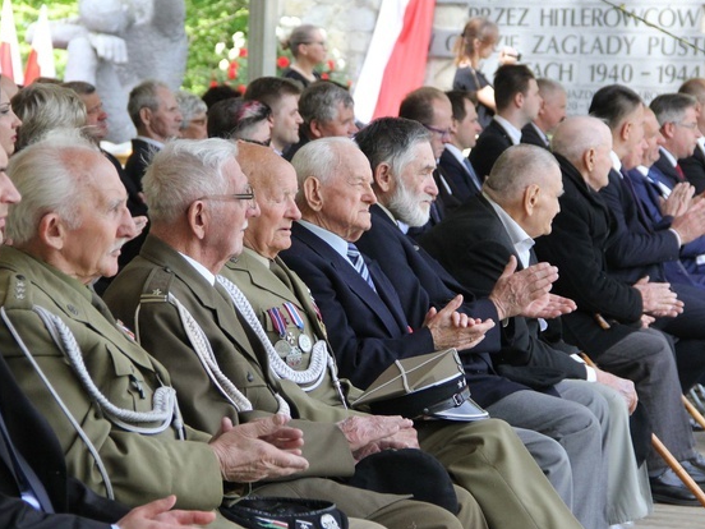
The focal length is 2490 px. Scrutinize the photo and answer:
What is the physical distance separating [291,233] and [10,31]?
12.6 meters

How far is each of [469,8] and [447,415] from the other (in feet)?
55.0

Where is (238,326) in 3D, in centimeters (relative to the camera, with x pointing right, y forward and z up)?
(-26, 576, -14)

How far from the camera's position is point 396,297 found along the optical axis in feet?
24.1

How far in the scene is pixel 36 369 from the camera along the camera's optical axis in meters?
4.51

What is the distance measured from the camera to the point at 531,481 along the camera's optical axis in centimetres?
634

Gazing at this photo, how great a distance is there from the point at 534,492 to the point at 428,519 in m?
0.86

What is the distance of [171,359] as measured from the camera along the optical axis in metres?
5.33

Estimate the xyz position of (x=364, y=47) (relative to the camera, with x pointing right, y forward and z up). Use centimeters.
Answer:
(12, 2400, 209)

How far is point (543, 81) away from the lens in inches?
587

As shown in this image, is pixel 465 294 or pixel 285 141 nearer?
pixel 465 294

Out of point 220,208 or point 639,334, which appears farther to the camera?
point 639,334

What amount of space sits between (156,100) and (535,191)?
326 centimetres

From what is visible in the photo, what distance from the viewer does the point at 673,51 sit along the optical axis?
21807mm

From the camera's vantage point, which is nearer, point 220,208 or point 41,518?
point 41,518

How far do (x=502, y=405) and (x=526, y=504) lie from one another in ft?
3.88

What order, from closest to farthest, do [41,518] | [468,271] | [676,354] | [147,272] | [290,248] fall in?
[41,518], [147,272], [290,248], [468,271], [676,354]

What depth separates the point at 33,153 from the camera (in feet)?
16.4

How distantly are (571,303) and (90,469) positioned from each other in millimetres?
3562

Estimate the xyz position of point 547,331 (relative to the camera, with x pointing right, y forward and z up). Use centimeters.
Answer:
(68, 865, -23)

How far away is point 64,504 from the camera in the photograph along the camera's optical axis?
168 inches

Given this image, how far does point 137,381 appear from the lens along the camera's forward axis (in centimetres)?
478

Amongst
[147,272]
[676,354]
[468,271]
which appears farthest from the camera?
[676,354]
